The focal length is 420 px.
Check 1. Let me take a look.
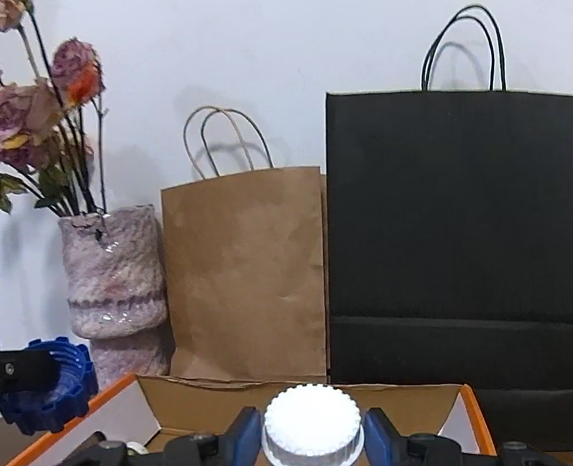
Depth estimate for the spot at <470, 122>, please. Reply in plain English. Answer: It's roughly 323 millimetres from the lens.
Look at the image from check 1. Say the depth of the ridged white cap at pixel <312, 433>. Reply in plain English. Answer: 121 millimetres or so.
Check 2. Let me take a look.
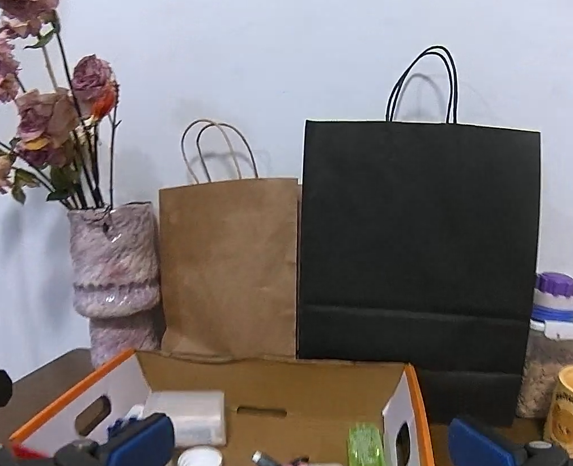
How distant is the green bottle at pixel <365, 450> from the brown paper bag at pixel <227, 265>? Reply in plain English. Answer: 285 millimetres or so.
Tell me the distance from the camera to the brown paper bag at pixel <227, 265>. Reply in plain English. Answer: Around 525 millimetres.
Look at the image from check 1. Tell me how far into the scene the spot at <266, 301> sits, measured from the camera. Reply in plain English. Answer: 433 millimetres.
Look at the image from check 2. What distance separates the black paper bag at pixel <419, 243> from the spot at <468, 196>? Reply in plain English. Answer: Roughly 71 millimetres in a straight line.
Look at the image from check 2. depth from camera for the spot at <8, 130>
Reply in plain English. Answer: The camera is 706 millimetres from the spot at <8, 130>.
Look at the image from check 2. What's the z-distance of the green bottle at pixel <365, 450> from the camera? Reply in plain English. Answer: 325 millimetres.
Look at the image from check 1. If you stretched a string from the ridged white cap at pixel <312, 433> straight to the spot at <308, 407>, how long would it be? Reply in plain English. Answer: About 11 millimetres.
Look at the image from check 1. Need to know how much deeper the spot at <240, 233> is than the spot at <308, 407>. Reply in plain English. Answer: By about 318 millimetres.
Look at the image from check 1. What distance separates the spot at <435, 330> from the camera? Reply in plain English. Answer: Looks like 338 millimetres.
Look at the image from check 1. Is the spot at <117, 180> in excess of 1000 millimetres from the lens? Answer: no
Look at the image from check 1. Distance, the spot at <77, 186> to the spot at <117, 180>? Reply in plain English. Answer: I get 94 millimetres.
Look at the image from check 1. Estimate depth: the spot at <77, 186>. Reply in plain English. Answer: It's about 481 millimetres away.
